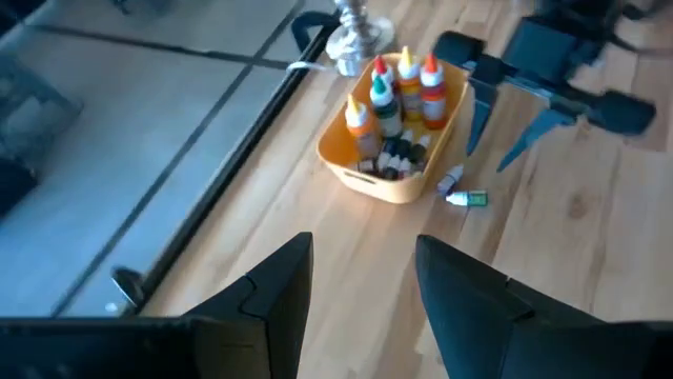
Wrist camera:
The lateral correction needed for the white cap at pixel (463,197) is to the right.
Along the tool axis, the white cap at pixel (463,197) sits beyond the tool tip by 30.0 centimeters.
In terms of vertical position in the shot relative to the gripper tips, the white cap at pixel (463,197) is further up.
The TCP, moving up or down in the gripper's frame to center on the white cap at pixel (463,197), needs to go 9.6 centimeters down.
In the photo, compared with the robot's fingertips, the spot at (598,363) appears lower.
